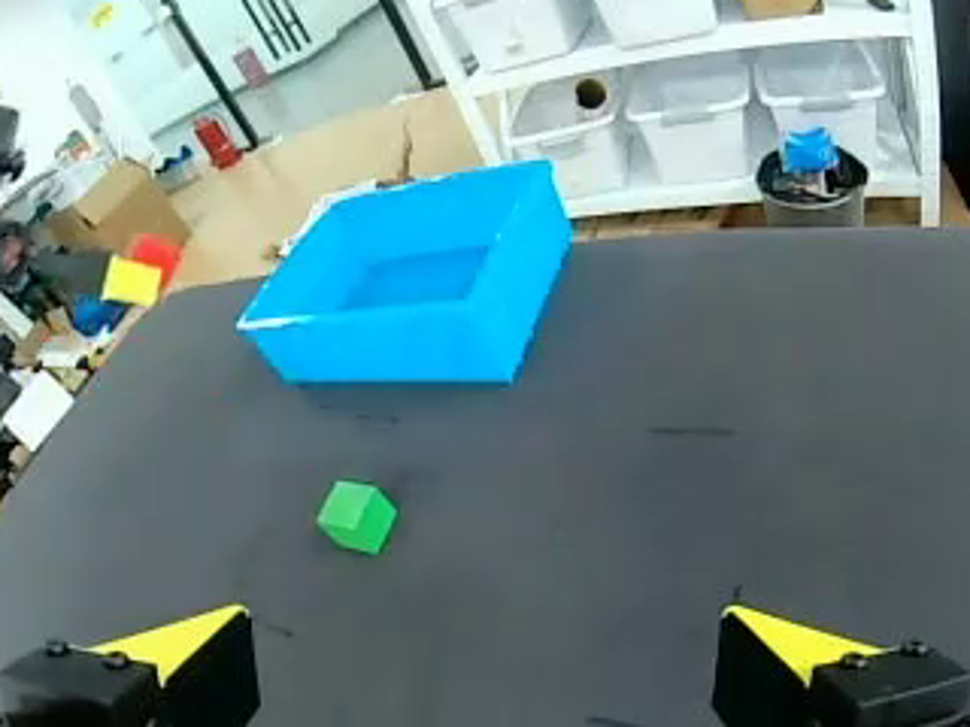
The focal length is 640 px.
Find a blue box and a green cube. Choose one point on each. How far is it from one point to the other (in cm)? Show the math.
Blue box: at (374, 352), depth ≈ 43.9 cm
Green cube: at (359, 516), depth ≈ 35.1 cm
Gap in the image plane ≈ 9.8 cm
Depth gap = 43.9 - 35.1 = 8.8 cm
Total distance = √(gap in the image plane² + depth gap²) = √(9.8² + 8.8²) = 13.2 cm
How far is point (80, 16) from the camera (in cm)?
340.3
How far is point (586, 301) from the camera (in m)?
0.444
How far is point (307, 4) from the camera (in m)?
3.207
